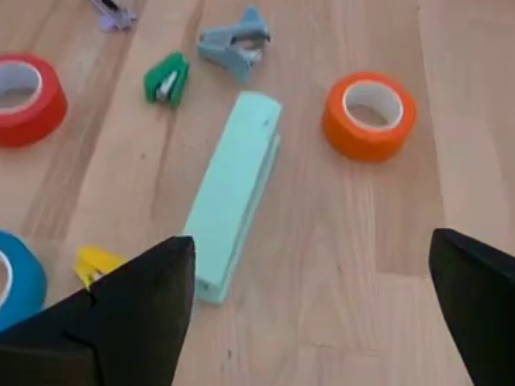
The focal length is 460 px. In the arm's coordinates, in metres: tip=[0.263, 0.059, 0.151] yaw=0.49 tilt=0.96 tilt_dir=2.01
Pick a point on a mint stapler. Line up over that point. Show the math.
Mint stapler: at (236, 189)
Where the gripper would land: (267, 372)
Gap right in the picture ≈ -0.020 m
Gap up in the picture ≈ 0.081 m
Picture right, in the arm's axes = (cos(yaw), sin(yaw)) = (cos(0.49), sin(0.49)) = (0.882, 0.471)
Picture up, in the arm's axes = (-sin(yaw), cos(yaw)) = (-0.471, 0.882)
Move = gap right * picture right + gap up * picture up = -0.020 * (0.882, 0.471) + 0.081 * (-0.471, 0.882) = (-0.056, 0.062) m
New position = tip + move = (0.263, 0.059) + (-0.056, 0.062) = (0.207, 0.121) m
Distance to move = sqrt((-0.056)^2 + 0.062^2) = 0.084 m
Lined up before moving (within 0.02 m)? 0.084 >= 0.02, so no
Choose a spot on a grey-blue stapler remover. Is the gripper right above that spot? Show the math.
Grey-blue stapler remover: at (236, 41)
Where the gripper would land: (267, 372)
Gap right in the picture ≈ -0.027 m
Gap up in the picture ≈ 0.226 m
Picture right, in the arm's axes = (cos(yaw), sin(yaw)) = (cos(0.49), sin(0.49)) = (0.882, 0.471)
Picture up, in the arm's axes = (-sin(yaw), cos(yaw)) = (-0.471, 0.882)
Move = gap right * picture right + gap up * picture up = -0.027 * (0.882, 0.471) + 0.226 * (-0.471, 0.882) = (-0.130, 0.187) m
New position = tip + move = (0.263, 0.059) + (-0.130, 0.187) = (0.133, 0.246) m
Distance to move = sqrt((-0.130)^2 + 0.187^2) = 0.228 m
Lined up (within 0.02 m)? 0.228 >= 0.02, so no
